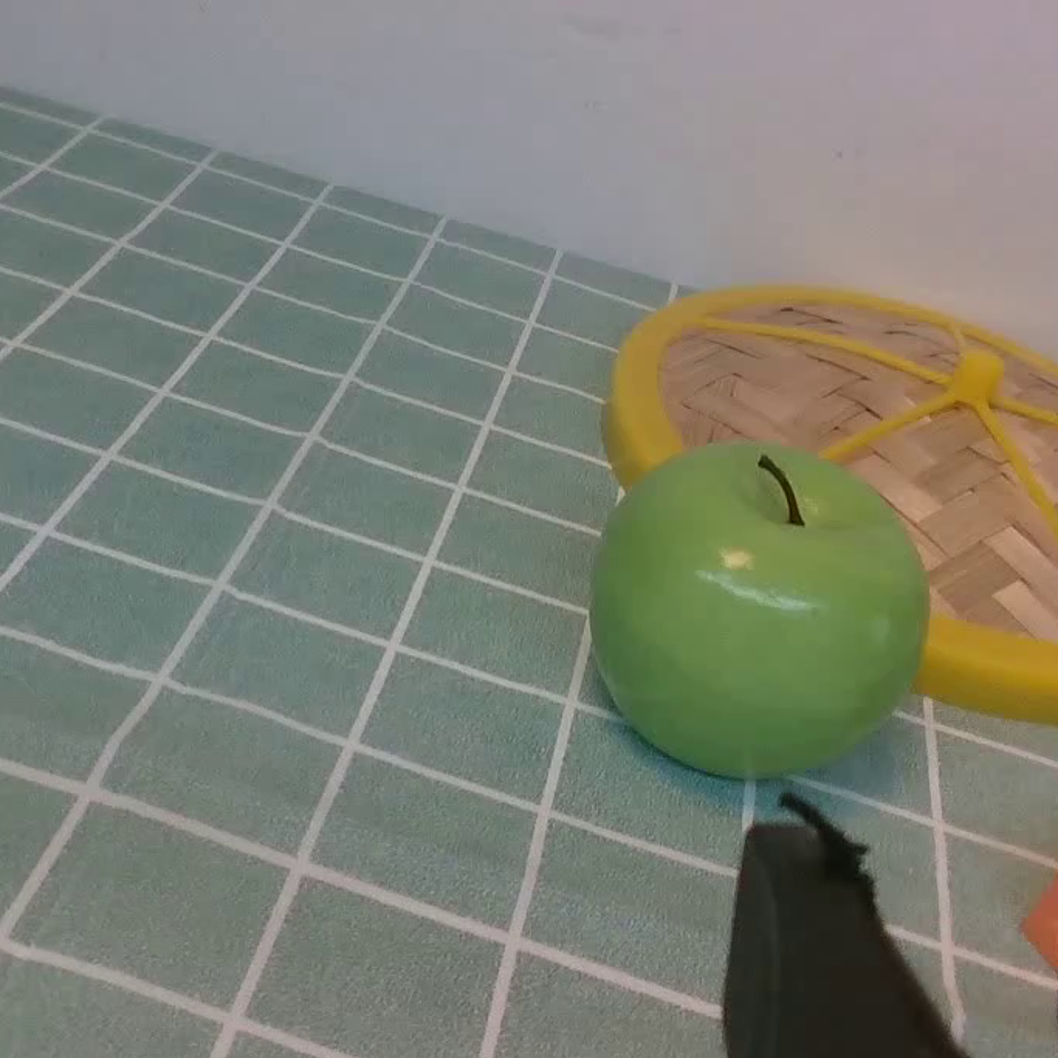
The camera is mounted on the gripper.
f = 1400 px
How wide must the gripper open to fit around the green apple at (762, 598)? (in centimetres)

In reality, the green apple at (762, 598) is 7.6 centimeters wide.

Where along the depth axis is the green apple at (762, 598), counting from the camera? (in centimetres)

The distance between the lens and the green apple at (762, 598) is 31.0 centimeters.

